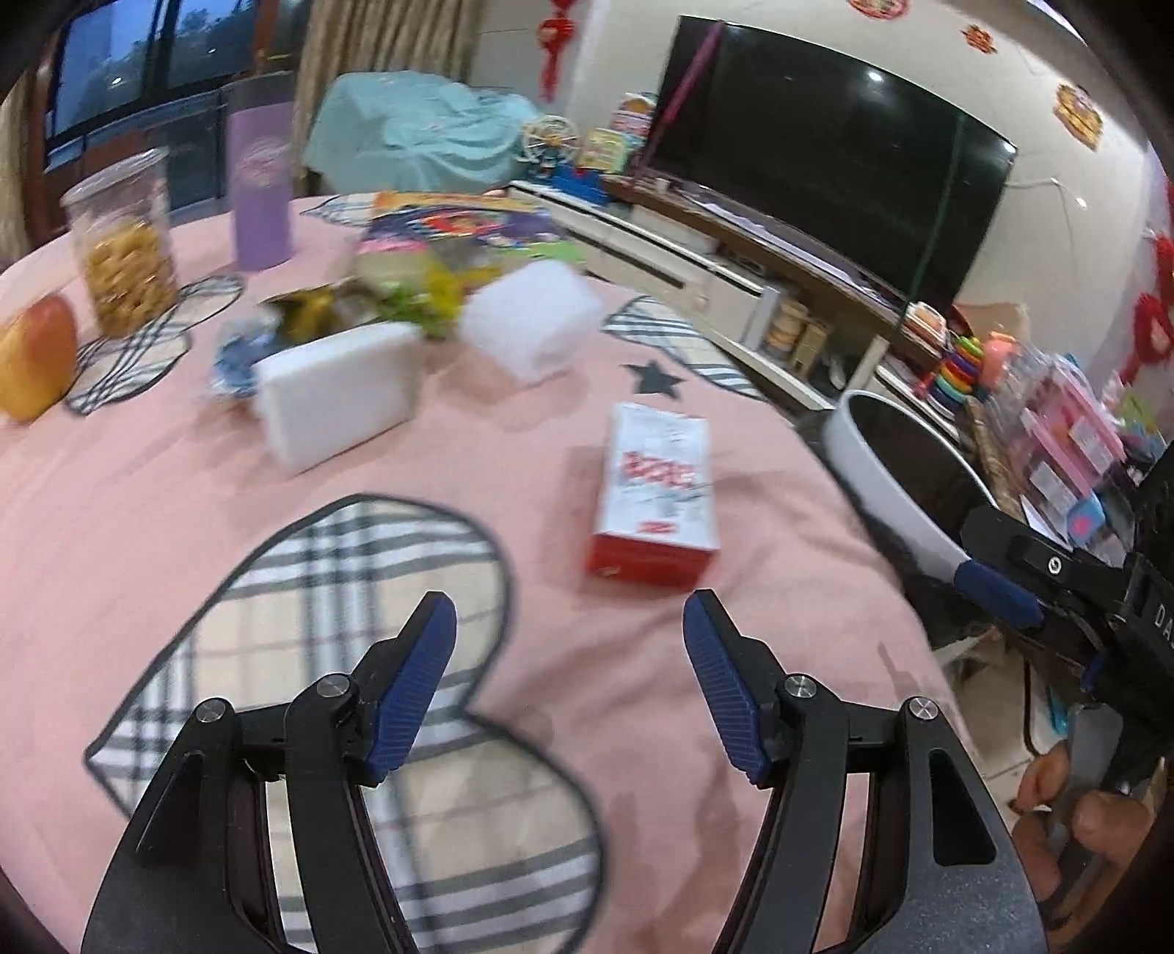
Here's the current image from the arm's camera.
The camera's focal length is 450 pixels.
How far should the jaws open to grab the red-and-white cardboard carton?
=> 4.8 cm.
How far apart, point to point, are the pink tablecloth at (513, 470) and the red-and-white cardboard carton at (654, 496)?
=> 7.0 cm.
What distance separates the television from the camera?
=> 91.8 cm.
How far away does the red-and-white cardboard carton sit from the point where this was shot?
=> 18.2 cm.
